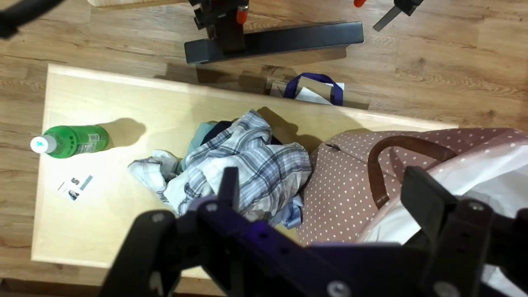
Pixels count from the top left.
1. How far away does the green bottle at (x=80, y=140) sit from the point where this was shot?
0.633 metres
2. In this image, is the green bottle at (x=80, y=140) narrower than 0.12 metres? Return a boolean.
true
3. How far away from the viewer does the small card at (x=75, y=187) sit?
0.769 metres
